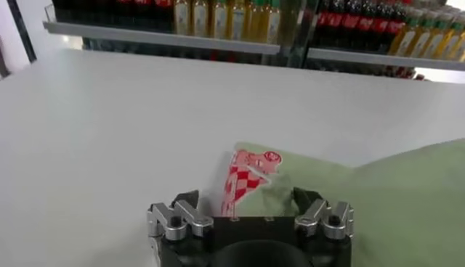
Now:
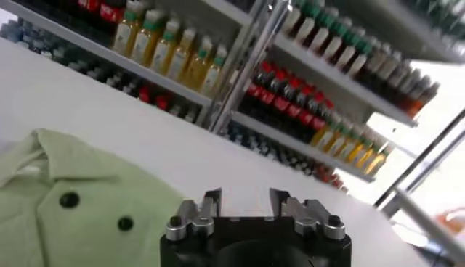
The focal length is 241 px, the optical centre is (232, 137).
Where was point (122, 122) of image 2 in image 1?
[264, 88]
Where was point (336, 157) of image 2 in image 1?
[422, 55]
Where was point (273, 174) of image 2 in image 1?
[397, 90]
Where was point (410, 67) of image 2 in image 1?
out of view
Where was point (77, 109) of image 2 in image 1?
[231, 90]
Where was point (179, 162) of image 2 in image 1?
[328, 105]
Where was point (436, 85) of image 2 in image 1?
out of view
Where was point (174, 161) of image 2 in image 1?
[325, 105]
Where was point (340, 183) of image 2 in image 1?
[428, 82]
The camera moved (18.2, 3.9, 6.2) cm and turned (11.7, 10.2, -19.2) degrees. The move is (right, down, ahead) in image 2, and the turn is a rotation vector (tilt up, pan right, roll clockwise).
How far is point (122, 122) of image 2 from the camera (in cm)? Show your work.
In image 1: (264, 88)
Lens distortion: small
Without the rotation = (264, 88) rotated by (-11.7, -10.2, 19.2) degrees = (227, 143)
Shift in x = 227 - 122 = 105 px
Pixels from centre = 227 - 232 = -5 px
Depth = (focal length * move right - pixels from centre * move ahead) / shift = (241 * 18.2 - (-5) * 6.2) / 105 = (4386.2 - (-31)) / 105 = 4417.2 / 105 = 42.1 cm
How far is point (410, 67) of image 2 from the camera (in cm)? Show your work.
In image 1: out of view, so can't triangulate
Depth by eye ≈ 110.0 cm
